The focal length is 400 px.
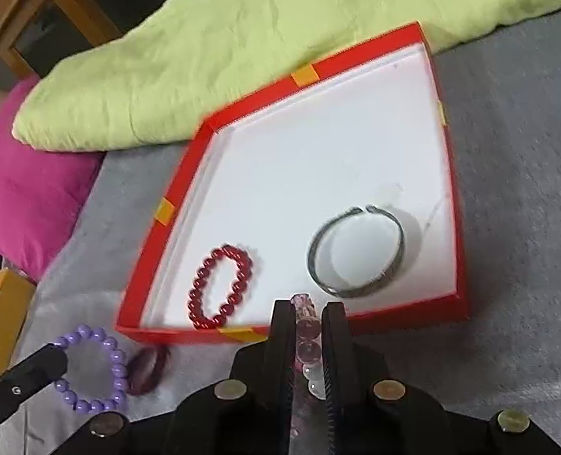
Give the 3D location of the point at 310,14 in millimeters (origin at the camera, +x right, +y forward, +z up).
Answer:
(29, 376, 222)

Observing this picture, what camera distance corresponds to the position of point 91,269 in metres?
0.45

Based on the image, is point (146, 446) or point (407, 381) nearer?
point (146, 446)

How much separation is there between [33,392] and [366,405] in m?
0.21

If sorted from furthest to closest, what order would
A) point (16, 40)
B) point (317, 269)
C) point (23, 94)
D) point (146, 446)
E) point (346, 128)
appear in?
1. point (16, 40)
2. point (23, 94)
3. point (346, 128)
4. point (317, 269)
5. point (146, 446)

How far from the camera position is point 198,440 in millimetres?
66

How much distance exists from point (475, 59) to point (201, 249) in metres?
0.29

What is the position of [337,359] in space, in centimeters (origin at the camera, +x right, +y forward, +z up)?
(1.3, 8.9, -3.1)

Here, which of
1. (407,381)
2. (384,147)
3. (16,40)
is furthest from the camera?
(16,40)

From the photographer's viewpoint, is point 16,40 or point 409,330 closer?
point 409,330

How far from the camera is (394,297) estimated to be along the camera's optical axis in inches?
8.22

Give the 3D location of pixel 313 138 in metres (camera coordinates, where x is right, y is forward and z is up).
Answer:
(0.028, 0.339, 0.076)

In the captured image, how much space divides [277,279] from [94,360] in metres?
0.21

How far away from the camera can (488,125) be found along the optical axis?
24.2 centimetres

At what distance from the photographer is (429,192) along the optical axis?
0.767 feet

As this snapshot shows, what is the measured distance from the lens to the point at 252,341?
0.24 metres

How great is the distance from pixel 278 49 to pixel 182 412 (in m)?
0.39

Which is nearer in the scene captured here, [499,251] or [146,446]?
[146,446]

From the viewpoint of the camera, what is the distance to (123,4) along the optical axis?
89.3 cm

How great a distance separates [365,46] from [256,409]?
340mm

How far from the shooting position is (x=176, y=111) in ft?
1.47

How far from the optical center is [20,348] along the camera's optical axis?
486 mm

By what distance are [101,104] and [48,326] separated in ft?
0.99
